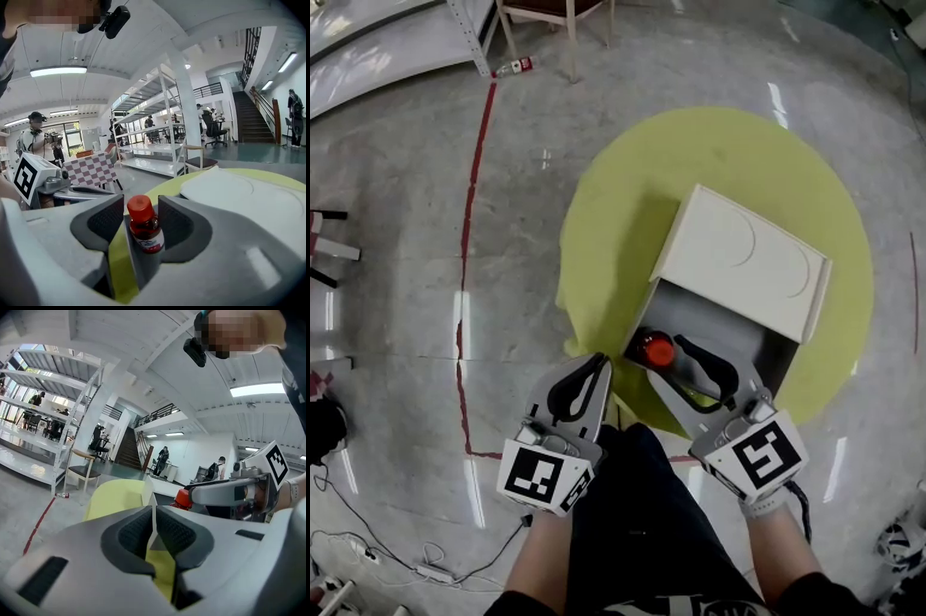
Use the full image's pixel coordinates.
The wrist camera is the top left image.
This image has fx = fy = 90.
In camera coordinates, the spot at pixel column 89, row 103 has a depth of 115.5 in.
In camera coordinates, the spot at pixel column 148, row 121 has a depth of 152.5 in.
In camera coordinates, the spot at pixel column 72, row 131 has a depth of 152.8 in.
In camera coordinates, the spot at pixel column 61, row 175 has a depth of 4.9 in.
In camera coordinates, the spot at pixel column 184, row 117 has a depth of 62.0 in.
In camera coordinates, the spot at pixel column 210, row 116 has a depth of 96.4 in.
